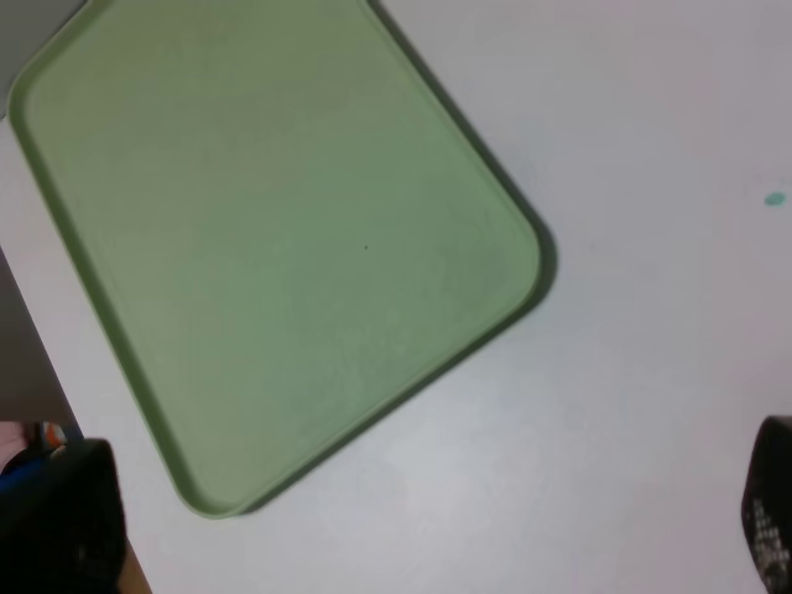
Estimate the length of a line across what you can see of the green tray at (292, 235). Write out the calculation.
Actual span ≈ 27.1 cm
Edges: (94, 305), (434, 85)
Apparent span = √((434 - 94)² + (305 - 85)²) = 405 px
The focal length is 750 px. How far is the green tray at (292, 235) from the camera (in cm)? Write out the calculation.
Depth = focal length · actual span / apparent span = 750 · 27.1 / 405 = 50.2 cm
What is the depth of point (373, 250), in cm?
44.1
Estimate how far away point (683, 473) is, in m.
0.114
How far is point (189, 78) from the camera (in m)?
0.512
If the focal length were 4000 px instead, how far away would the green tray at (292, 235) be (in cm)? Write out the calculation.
Depth = focal length · actual span / apparent span = 4000 · 27.1 / 405 = 267.7 cm
